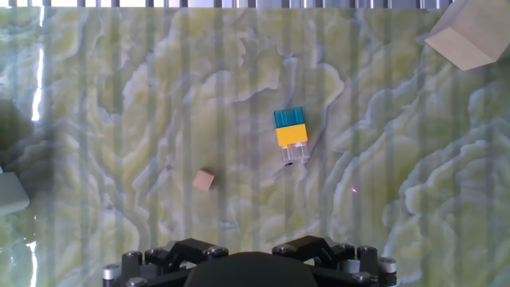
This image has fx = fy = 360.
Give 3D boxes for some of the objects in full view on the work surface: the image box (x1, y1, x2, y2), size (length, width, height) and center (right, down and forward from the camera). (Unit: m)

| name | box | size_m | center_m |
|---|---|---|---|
| yellow and teal block | [274, 107, 309, 165] | [0.061, 0.033, 0.032] | [0.041, -0.008, 0.411] |

